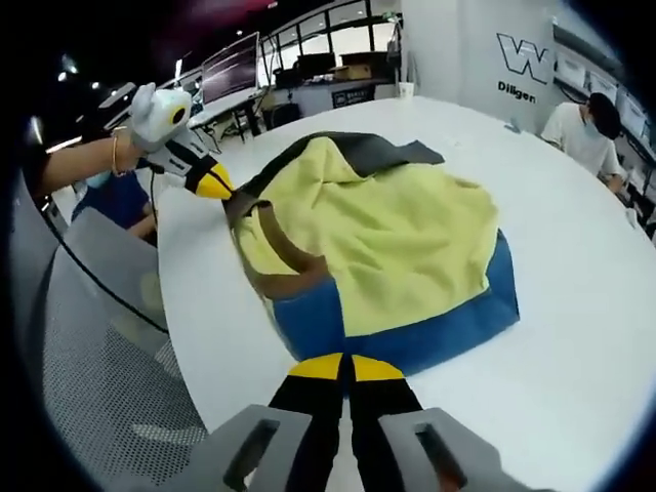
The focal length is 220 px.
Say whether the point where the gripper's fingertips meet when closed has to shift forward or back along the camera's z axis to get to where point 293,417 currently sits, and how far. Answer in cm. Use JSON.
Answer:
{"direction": "back", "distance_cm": 7.4}

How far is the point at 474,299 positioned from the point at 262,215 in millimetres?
222

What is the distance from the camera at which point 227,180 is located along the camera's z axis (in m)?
0.251

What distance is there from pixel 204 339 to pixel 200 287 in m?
0.067

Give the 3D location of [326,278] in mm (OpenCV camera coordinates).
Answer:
(-8, 16, 151)

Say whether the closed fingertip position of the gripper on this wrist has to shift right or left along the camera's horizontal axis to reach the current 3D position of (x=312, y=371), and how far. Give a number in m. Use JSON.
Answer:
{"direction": "left", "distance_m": 0.023}

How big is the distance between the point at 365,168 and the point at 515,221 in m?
0.226

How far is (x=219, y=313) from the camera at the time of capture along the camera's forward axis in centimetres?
18.5

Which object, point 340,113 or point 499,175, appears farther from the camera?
point 340,113

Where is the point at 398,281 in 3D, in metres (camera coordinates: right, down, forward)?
(0.050, 0.021, 0.176)

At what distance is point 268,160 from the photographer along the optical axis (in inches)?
15.79

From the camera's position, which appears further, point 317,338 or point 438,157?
point 438,157

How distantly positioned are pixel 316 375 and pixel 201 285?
0.192 m

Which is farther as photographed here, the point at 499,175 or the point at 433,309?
the point at 499,175

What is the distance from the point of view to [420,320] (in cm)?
14.7

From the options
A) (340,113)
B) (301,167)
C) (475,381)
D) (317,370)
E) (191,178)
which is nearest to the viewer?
(317,370)

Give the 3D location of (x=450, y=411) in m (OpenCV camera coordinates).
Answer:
(0.081, 0.113, 0.111)

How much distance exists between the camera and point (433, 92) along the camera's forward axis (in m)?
1.755

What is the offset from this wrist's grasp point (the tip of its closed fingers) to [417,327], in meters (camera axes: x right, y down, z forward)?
(0.046, -0.004, 0.016)

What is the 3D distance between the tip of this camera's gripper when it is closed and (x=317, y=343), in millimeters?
25

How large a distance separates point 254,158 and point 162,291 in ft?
1.125

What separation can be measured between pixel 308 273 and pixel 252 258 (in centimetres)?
6.7

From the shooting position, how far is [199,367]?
14.8cm

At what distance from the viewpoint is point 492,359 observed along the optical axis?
0.421 feet

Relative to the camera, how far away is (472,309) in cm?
14.5

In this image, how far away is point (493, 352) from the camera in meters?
0.132

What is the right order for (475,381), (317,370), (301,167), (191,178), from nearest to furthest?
1. (317,370)
2. (475,381)
3. (191,178)
4. (301,167)
